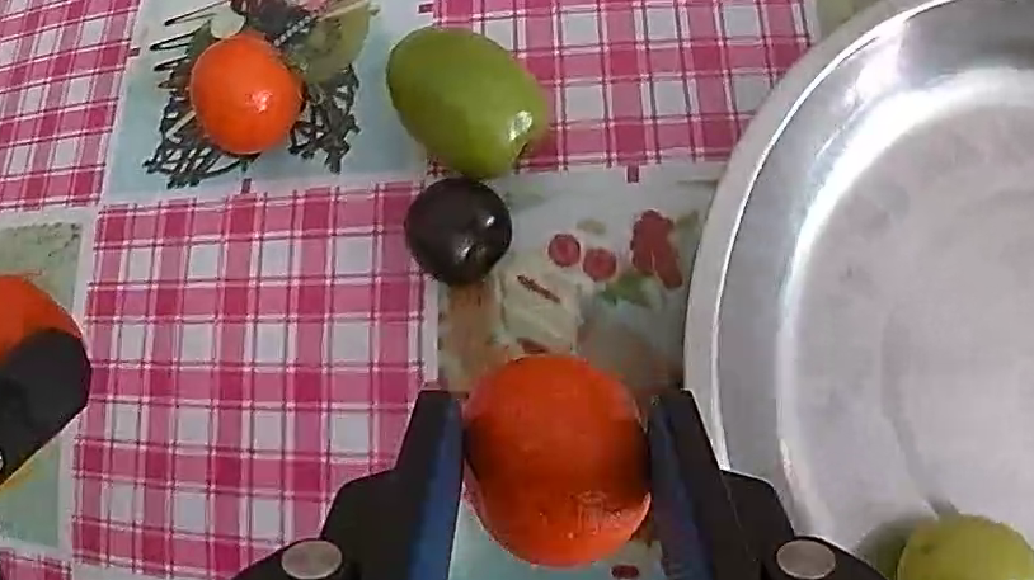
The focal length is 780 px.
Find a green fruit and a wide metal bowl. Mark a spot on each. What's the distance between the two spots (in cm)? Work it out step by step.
Green fruit: at (469, 102), depth ≈ 20.9 cm
Wide metal bowl: at (906, 342), depth ≈ 20.6 cm
Gap across the image ≈ 14.1 cm
Depth gap = 20.9 − 20.6 = 0.3 cm
Straight-line distance = √(gap across the image² + depth gap²) = √(14.1² + 0.3²) = 14.1 cm
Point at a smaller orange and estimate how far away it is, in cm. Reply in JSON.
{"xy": [243, 84], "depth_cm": 22.1}
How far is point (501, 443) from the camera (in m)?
0.12
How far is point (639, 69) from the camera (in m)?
0.24
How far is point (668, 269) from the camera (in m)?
0.22
